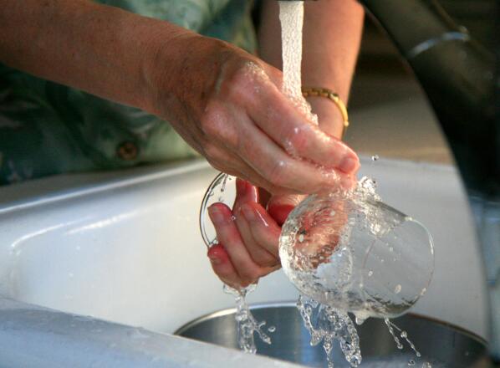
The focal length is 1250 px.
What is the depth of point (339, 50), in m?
0.99
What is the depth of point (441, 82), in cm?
55.0
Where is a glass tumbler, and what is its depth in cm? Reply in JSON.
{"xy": [356, 254], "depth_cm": 72.5}
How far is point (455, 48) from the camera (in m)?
0.55
